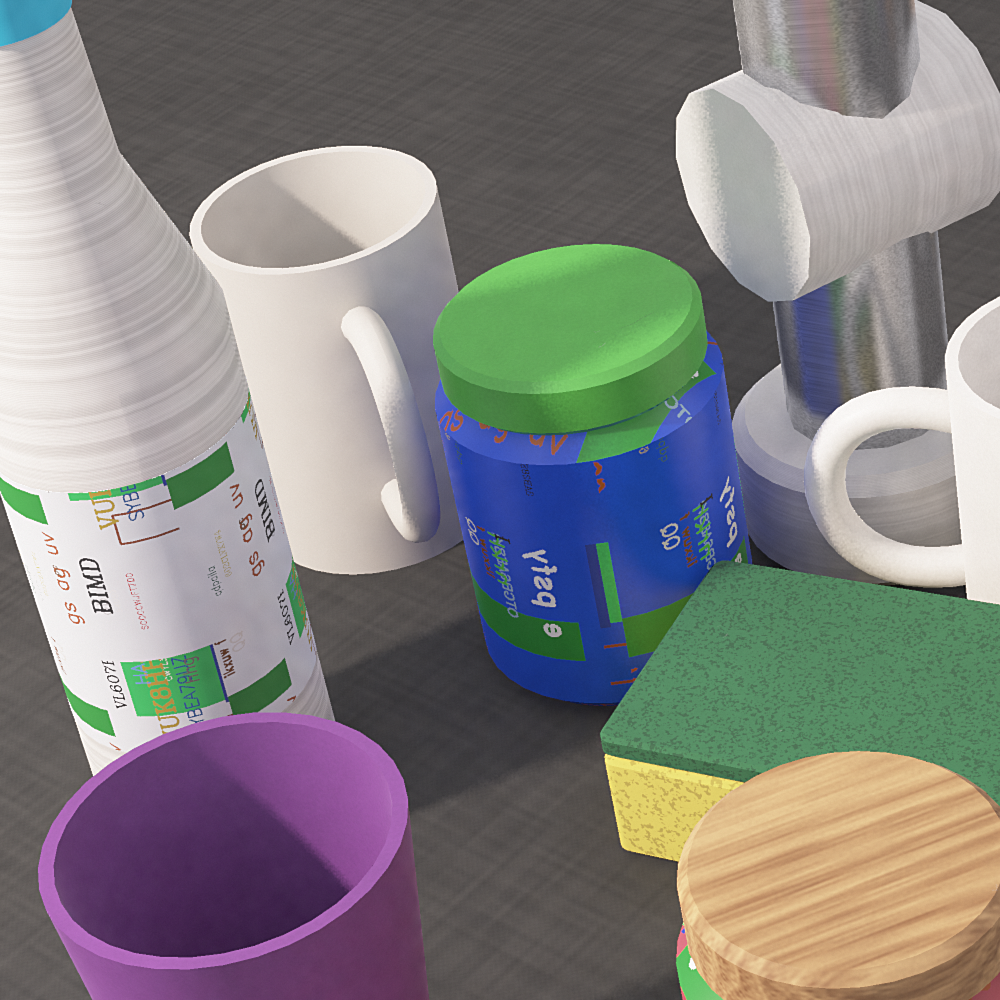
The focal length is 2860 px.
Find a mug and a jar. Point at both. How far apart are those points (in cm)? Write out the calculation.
Mug: pixel (971, 460), depth ≈ 66.1 cm
Jar: pixel (586, 460), depth ≈ 66.2 cm
Difference in the image plane ≈ 8.9 cm
Depth difference = 66.2 - 66.1 = 0.1 cm
Distance = √(difference in the image plane² + depth difference²) = √(8.9² + 0.1²) = 8.9 cm
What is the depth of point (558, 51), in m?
1.014
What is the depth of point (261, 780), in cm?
57.1
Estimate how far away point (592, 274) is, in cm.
69.1
